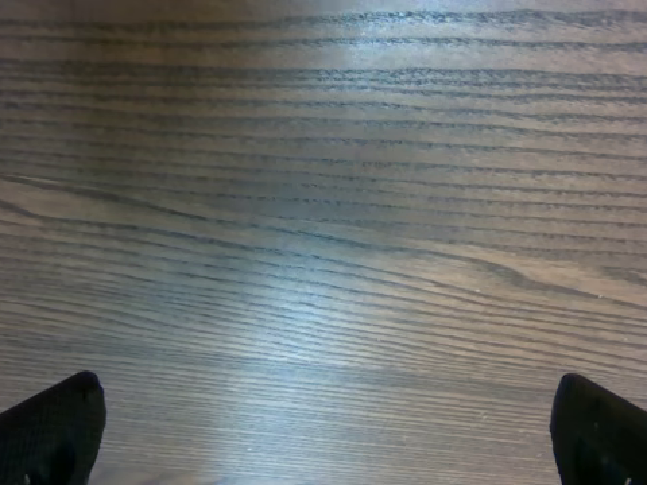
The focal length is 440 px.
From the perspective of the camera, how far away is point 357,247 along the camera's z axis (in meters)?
0.177

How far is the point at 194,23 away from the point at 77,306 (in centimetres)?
12.4

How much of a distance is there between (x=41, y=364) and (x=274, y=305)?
11.1cm

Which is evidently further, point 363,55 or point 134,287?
point 134,287

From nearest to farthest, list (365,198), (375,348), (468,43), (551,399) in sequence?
(468,43)
(365,198)
(375,348)
(551,399)

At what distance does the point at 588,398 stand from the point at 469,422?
168 millimetres

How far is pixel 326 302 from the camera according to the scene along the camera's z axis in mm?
189

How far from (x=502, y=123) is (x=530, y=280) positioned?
73mm

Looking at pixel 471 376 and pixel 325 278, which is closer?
pixel 325 278

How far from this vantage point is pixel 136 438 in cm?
22.3

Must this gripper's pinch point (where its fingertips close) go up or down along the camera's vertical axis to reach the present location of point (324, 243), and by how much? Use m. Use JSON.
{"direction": "up", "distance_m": 0.034}

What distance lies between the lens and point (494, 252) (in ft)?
0.596

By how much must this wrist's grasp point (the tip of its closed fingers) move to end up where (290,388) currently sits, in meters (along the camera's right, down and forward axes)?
(-0.015, 0.037, 0.117)

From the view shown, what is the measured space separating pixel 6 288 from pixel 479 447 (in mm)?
246

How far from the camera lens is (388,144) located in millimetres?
157

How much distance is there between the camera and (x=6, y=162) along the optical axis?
0.153 m

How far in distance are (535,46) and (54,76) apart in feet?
0.518

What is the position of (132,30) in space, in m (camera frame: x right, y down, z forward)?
(-0.060, -0.066, 0.135)

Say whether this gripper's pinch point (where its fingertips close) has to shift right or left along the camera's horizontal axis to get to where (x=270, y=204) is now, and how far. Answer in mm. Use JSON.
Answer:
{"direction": "left", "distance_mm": 19}

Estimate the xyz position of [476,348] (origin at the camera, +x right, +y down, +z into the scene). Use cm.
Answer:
(7.2, 5.0, 20.6)

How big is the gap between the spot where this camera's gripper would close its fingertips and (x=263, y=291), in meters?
0.093

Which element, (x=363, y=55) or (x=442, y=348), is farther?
(x=442, y=348)

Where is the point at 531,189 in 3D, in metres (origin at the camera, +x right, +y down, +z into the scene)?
(0.080, -0.021, 0.169)

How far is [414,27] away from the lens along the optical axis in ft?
0.458

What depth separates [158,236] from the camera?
169mm

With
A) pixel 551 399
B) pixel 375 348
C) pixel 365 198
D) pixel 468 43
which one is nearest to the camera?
pixel 468 43

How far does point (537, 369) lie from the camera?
0.707ft
